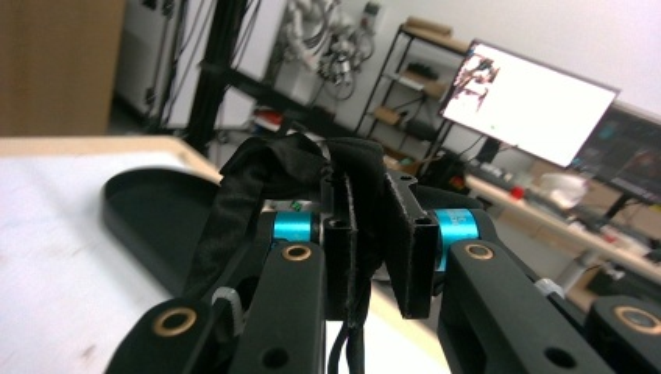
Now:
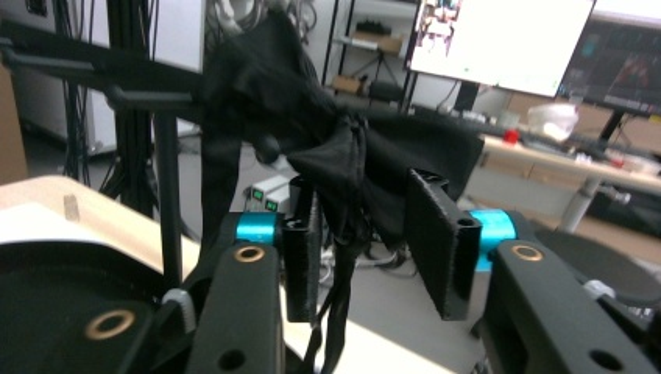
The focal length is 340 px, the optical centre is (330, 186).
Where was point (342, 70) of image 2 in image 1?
[385, 102]
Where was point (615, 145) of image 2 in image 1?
[616, 224]
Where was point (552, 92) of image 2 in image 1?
[565, 163]
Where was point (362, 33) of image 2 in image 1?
[411, 73]
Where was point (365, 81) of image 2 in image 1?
[404, 117]
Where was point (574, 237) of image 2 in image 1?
hidden
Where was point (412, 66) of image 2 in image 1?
[445, 114]
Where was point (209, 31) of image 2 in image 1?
[277, 44]
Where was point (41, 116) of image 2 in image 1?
[124, 86]
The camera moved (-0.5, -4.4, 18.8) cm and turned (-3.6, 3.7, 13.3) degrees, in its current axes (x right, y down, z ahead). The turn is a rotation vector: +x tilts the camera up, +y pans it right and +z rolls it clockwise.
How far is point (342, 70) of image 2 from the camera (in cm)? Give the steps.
Same point in image 1: (385, 102)
Lens distortion: small
Without the rotation = (385, 102) rotated by (3.6, -3.7, -13.3) degrees = (340, 72)
Disparity in x = 340 − 342 = -2 px, too small to triangulate
Depth ≈ 313.7 cm
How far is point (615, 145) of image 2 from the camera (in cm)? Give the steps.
Same point in image 1: (616, 224)
Lens distortion: small
Without the rotation = (616, 224) rotated by (3.6, -3.7, -13.3) degrees = (579, 140)
Disparity in x = 579 − 615 = -36 px
Pixels from centre = 579 − 330 = 249 px
Depth = (focal length × move right − pixels from centre × move ahead) ÷ disparity = (340 × (-0.5) − 249 × 18.8) ÷ (-36) = (-170 − 4681.2) ÷ (-36) = -4851.2 ÷ (-36) = 134.8 cm
